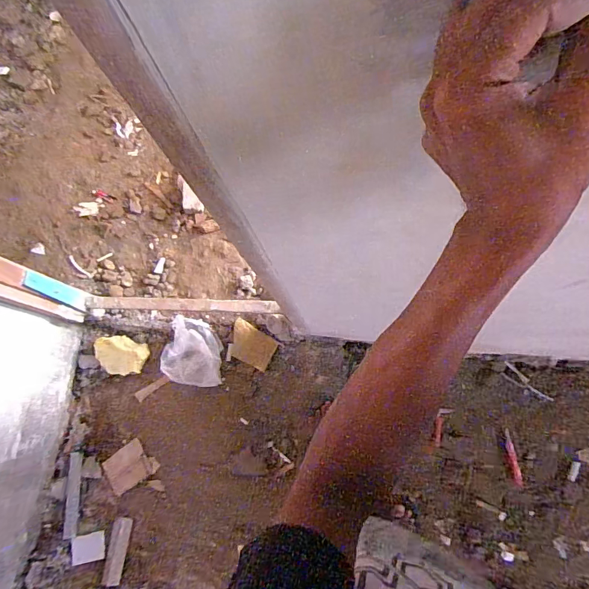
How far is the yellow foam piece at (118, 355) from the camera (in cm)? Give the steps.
Edges: (94, 353), (150, 353)
True size ≈ 19.9 cm
Apparent size = 150 − 94 = 56 px
Focal length ≈ 410 px
Depth = focal length × true size ÷ apparent size = 410 × 19.9 ÷ 56 = 145.7 cm
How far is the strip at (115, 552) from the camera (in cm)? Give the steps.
Edges: (123, 517), (108, 587)
True size ≈ 22.8 cm
Apparent size = √((123 − 108)² + (587 − 517)²) = 72 px
Depth = focal length × true size ÷ apparent size = 410 × 22.8 ÷ 72 = 129.8 cm
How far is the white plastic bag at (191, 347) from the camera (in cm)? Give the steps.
Edges: (191, 318), (191, 385)
True size ≈ 24.1 cm
Apparent size = 385 − 318 = 67 px
Depth = focal length × true size ÷ apparent size = 410 × 24.1 ÷ 67 = 147.5 cm
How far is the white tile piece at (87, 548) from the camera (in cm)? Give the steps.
Edges: (103, 531), (72, 565)
True size ≈ 14.8 cm
Apparent size = √((103 − 72)² + (565 − 531)²) = 46 px
Depth = focal length × true size ÷ apparent size = 410 × 14.8 ÷ 46 = 131.9 cm
